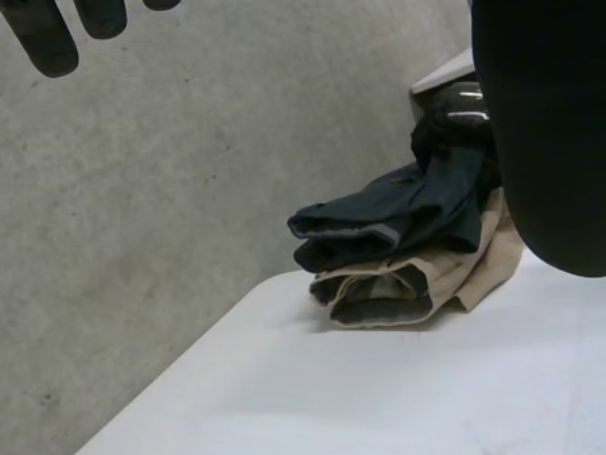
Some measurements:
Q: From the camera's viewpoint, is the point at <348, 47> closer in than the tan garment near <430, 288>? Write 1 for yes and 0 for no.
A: 0
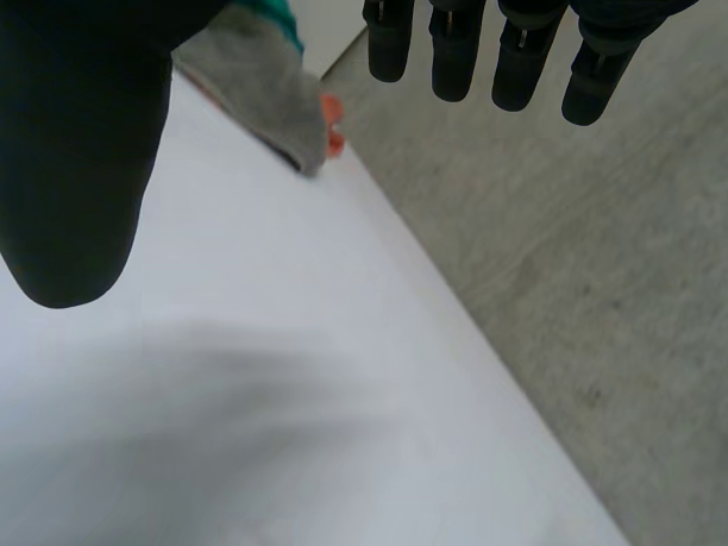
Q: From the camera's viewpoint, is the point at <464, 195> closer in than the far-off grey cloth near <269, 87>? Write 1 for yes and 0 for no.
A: 0
